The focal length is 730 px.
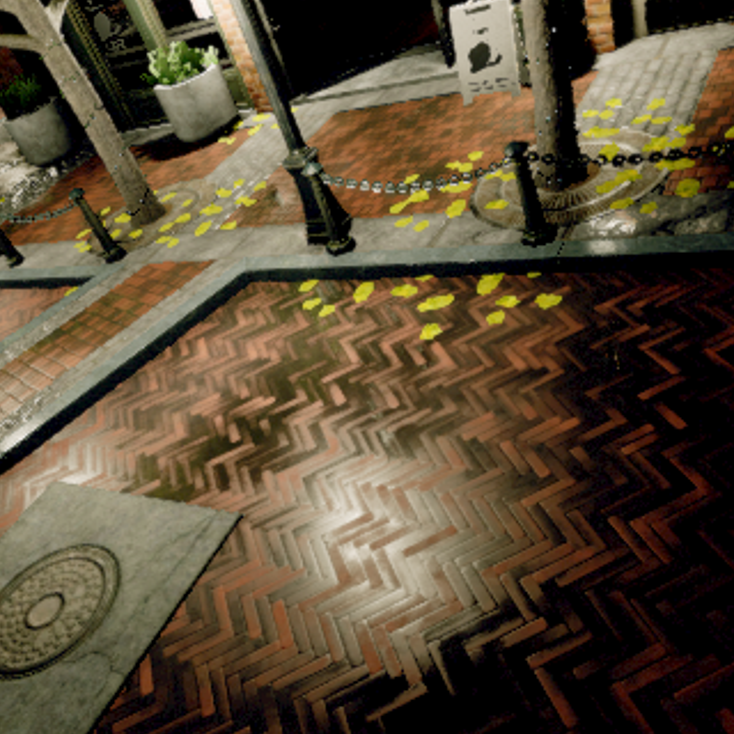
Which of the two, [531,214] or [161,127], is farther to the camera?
[161,127]

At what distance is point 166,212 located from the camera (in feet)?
32.6

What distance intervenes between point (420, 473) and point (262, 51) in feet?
13.5

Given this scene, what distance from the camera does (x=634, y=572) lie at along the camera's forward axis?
3665mm

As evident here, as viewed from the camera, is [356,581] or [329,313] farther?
[329,313]

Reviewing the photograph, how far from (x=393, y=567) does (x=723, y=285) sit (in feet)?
10.4

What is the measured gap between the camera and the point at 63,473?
6.21 meters

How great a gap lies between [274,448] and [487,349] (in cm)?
178

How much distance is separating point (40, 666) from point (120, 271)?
211 inches

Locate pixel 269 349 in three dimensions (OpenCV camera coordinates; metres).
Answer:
(-0.86, -0.12, 6.69)

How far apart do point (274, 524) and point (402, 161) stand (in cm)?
525

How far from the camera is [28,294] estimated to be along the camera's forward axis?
32.0 feet

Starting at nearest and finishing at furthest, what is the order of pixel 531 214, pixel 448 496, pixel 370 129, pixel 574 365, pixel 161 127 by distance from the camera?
pixel 448 496 → pixel 574 365 → pixel 531 214 → pixel 370 129 → pixel 161 127

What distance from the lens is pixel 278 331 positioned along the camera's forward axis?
22.6 feet

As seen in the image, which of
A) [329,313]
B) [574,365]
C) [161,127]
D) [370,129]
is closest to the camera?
[574,365]

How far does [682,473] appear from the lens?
4.07 m

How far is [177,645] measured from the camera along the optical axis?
429 cm

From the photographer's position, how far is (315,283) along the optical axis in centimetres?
738

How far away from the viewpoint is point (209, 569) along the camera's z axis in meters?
4.72

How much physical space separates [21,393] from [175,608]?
3.77 metres

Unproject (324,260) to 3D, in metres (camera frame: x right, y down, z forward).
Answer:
(-0.40, -0.99, 7.37)

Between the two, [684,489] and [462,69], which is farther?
[462,69]

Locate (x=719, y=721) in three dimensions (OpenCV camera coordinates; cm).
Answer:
(153, 154, 294)
